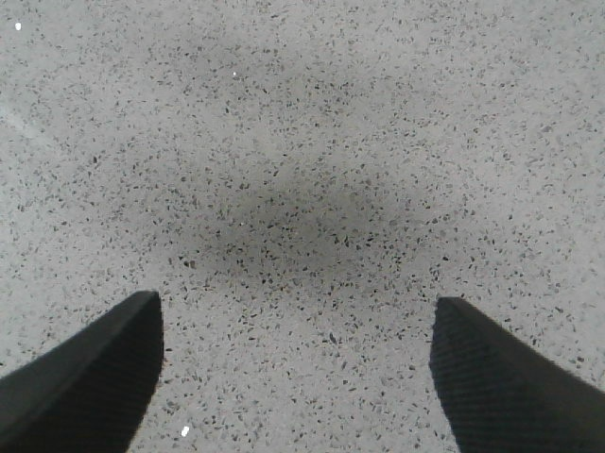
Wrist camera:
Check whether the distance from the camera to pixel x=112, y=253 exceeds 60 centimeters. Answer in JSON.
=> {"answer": false}
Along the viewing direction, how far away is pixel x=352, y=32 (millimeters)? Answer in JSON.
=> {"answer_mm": 285}
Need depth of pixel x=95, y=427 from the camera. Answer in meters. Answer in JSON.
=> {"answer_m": 0.083}
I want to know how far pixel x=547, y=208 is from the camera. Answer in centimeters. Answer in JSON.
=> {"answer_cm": 24.9}
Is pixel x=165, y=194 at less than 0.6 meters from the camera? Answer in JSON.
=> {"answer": true}
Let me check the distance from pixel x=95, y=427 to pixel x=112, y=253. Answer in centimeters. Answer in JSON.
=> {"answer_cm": 18.0}
